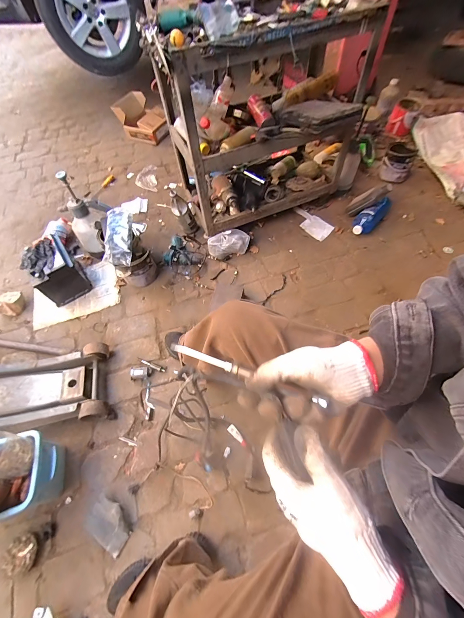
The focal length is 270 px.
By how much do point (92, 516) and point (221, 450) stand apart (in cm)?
40.1

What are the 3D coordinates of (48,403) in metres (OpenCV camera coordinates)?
(-0.602, 0.310, 0.889)

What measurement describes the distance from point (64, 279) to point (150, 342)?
1.436 feet

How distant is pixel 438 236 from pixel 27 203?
2123 mm

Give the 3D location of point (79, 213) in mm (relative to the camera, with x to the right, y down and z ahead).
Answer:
(-632, -400, 1116)

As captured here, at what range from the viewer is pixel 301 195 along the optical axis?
1243 mm

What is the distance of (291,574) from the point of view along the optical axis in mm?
371

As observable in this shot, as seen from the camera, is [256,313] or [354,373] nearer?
[354,373]

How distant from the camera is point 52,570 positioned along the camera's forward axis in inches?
28.91

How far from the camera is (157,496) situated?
80.5cm

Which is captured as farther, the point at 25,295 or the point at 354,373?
the point at 25,295

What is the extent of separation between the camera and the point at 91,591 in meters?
0.709

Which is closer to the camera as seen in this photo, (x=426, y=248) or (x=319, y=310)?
(x=319, y=310)

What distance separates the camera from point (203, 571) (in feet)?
1.628

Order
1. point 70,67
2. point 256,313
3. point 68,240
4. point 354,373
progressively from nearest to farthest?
point 354,373
point 256,313
point 68,240
point 70,67

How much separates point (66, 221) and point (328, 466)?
1.539 m

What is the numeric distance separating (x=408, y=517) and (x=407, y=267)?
122.0cm

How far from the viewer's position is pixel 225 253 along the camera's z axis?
1.213m

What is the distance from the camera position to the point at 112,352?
1042 mm

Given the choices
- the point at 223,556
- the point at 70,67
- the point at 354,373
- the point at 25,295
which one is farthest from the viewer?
the point at 70,67

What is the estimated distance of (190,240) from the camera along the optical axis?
1.287 meters

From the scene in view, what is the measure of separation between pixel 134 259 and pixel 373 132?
5.595 feet

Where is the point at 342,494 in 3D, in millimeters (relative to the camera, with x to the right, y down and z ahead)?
(98, 165, 239)
